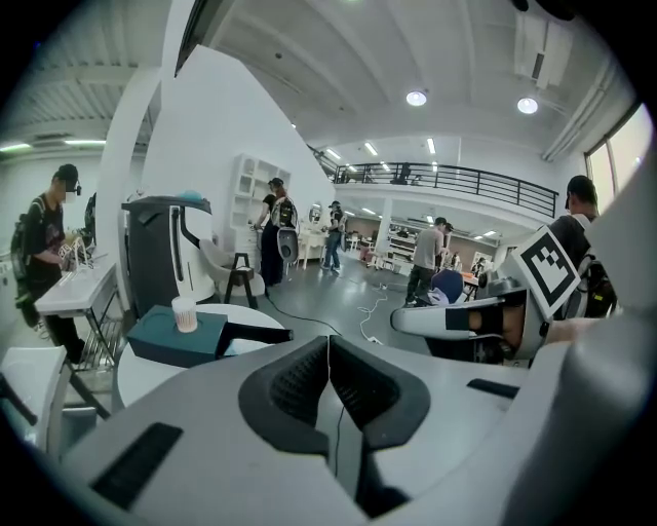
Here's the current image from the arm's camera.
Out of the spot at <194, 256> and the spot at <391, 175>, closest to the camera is the spot at <194, 256>.
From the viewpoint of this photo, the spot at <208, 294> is 1.21 m away.
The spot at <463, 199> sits 3.81 m from the camera.
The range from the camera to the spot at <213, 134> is 1.61 m.
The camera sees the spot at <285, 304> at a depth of 1.93 m.
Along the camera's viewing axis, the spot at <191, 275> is 1.02 m out.
